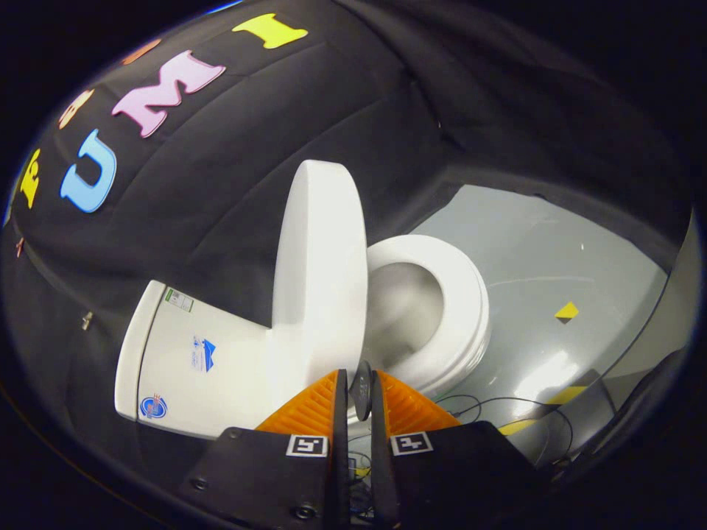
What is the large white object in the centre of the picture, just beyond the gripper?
It is a white toilet.
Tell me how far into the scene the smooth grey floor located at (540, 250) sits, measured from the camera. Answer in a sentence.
The smooth grey floor located at (540, 250) sits about 25.1 in away.
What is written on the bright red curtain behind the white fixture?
The curtain is black, not red; its letters include "UMI".
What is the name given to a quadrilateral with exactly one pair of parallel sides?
A trapezoid, or trapezium in British usage
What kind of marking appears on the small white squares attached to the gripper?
Black-and-white fiducial marker patterns
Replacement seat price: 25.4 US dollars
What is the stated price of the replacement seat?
The replacement seat is priced at 25.4 US dollars.
